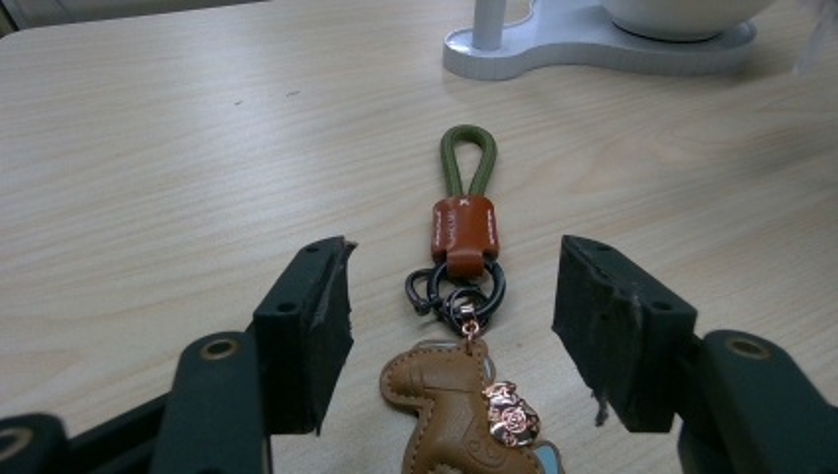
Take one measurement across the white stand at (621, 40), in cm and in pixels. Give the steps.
Actual size ≈ 22.3 cm
Endpoints: (445, 40), (752, 40)
Size in the image = 752 − 445 = 307 px
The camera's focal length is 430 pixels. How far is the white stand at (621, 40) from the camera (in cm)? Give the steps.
Distance = focal length × actual size / size in the image = 430 × 22.3 / 307 = 31.2 cm
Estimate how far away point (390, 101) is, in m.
0.262
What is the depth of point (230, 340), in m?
0.067
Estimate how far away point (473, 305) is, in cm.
14.8
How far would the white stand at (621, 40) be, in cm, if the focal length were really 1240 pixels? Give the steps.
Distance = focal length × actual size / size in the image = 1240 × 22.3 / 307 = 90.1 cm
